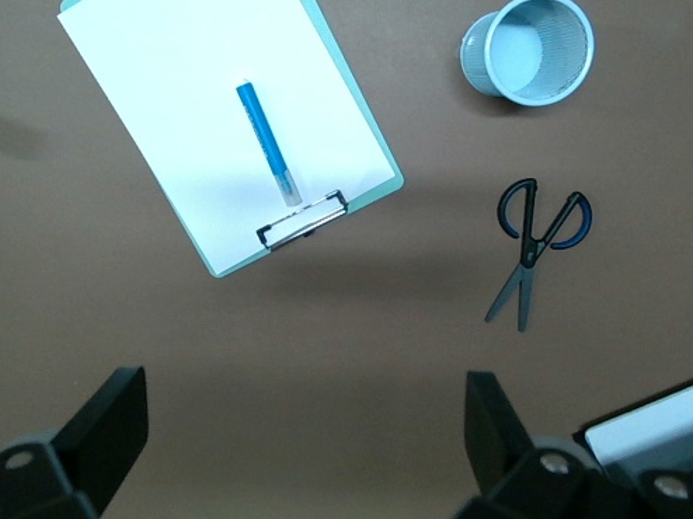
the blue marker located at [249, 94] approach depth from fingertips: 374 mm.
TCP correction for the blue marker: 80 mm to the left, 107 mm up.
